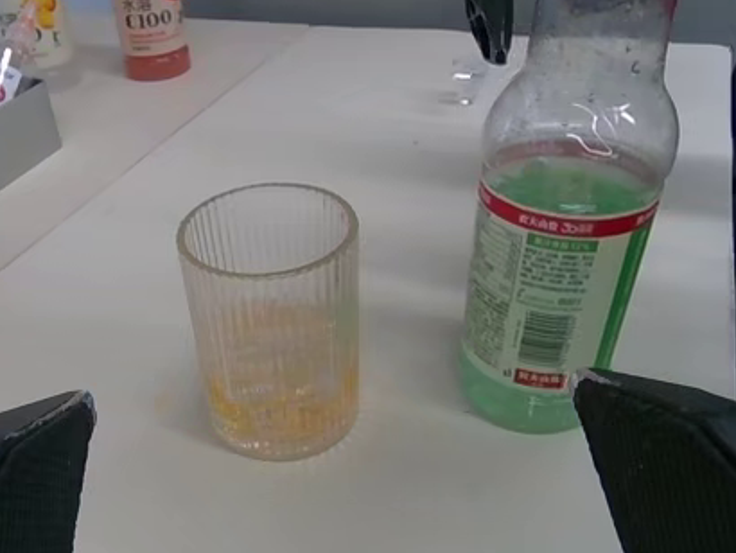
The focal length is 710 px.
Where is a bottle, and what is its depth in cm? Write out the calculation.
Location: (582, 131)
Endpoints: (485, 158), (665, 176)
Apparent span = √((665 - 485)² + (176 - 158)²) = 181 px
Real span ≈ 6.0 cm
Depth = focal length · real span / apparent span = 710 · 6.0 / 181 = 23.5 cm
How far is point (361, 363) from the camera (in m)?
0.34
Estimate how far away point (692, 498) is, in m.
0.07
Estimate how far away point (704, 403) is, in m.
0.08
